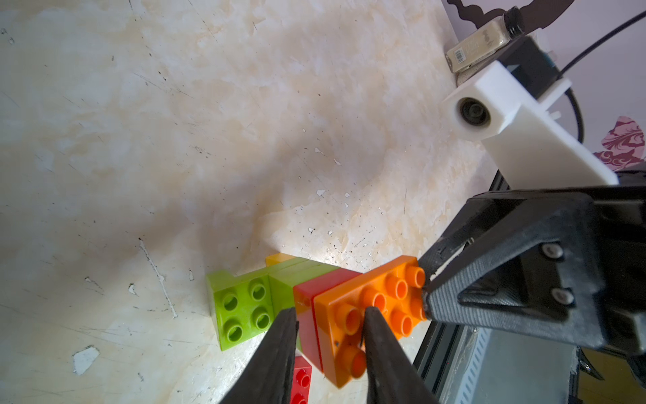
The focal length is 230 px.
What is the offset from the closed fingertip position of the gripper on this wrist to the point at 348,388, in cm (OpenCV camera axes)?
(2.3, 13.5, 13.4)

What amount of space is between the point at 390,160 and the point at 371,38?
0.165 m

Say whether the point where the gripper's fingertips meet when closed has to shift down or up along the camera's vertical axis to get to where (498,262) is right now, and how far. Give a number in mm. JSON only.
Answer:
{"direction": "up", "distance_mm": 19}

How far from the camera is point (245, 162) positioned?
0.203 m

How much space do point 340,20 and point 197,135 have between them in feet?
0.758

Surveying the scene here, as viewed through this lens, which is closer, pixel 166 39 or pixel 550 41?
pixel 166 39

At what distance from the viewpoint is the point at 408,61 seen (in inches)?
14.19

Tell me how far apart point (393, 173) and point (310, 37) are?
7.35 inches

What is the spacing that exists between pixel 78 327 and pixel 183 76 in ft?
0.575

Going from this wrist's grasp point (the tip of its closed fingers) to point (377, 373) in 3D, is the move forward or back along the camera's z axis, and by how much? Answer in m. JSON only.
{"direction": "back", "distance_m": 0.025}

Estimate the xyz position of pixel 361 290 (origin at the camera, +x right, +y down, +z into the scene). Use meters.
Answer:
(0.016, 0.039, 0.097)

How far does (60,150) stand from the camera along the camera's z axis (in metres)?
0.142

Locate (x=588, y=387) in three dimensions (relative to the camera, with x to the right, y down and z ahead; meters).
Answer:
(0.710, 0.493, 0.609)

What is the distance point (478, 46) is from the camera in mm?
388

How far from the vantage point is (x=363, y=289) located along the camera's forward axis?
98mm

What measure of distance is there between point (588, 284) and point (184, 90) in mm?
276

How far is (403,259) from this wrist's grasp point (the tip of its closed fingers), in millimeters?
53

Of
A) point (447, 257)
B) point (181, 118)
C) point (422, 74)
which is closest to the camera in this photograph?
point (447, 257)

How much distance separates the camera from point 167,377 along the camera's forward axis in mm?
155

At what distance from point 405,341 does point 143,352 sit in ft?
0.872

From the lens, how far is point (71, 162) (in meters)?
0.144

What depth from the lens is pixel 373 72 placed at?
31.2cm

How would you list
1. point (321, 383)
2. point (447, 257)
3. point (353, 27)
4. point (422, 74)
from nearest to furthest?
point (447, 257) < point (321, 383) < point (353, 27) < point (422, 74)

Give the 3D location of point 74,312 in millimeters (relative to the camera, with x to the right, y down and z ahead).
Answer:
(-152, 68, 136)

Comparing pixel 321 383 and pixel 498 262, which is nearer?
pixel 498 262

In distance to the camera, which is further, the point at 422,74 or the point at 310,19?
the point at 422,74

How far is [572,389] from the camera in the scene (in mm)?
546
